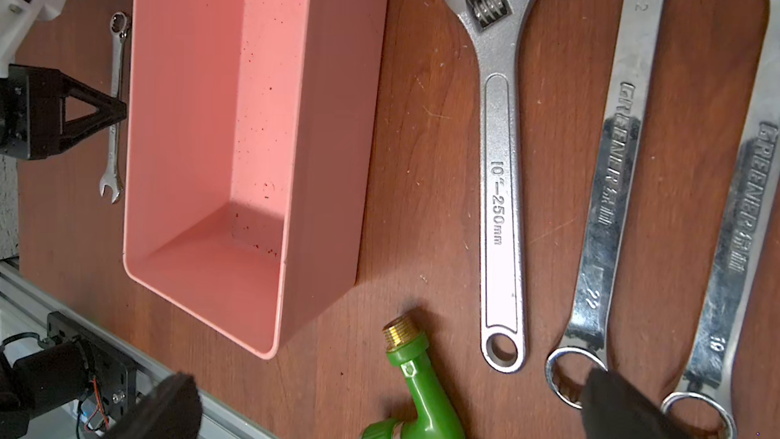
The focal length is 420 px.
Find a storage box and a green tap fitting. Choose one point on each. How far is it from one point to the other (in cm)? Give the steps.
Storage box: at (257, 86), depth ≈ 32.9 cm
Green tap fitting: at (423, 433), depth ≈ 24.6 cm
Difference in the image plane ≈ 24.2 cm
Depth difference = 32.9 − 24.6 = 8.3 cm
Distance = √(difference in the image plane² + depth difference²) = √(24.2² + 8.3²) = 25.6 cm
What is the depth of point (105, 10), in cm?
44.8
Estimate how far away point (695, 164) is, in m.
0.189
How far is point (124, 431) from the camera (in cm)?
7.1
